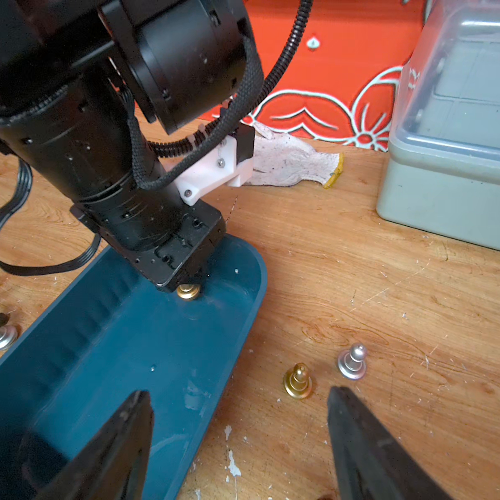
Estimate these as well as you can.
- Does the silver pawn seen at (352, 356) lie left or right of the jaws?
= right
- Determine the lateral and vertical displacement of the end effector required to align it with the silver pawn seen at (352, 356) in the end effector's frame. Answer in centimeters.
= right by 9.3 / down by 9.6
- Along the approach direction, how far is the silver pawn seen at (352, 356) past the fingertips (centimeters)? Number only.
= 10.9
